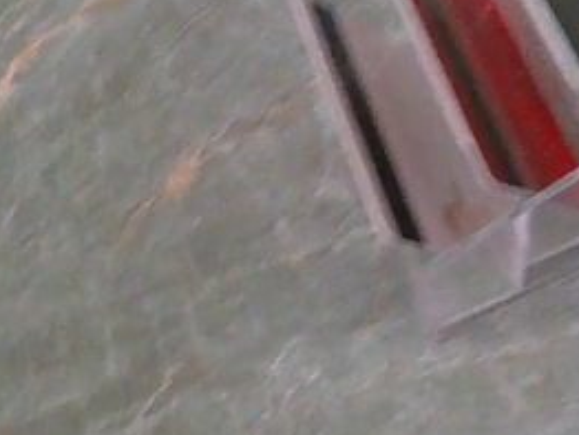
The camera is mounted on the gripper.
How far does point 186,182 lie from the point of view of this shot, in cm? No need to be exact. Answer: 33cm
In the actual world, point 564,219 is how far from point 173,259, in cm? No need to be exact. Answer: 16cm
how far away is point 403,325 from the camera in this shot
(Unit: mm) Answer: 266mm
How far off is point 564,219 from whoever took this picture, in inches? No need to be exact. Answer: 8in
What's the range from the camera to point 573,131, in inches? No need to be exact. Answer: 10in
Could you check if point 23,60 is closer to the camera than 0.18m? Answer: No
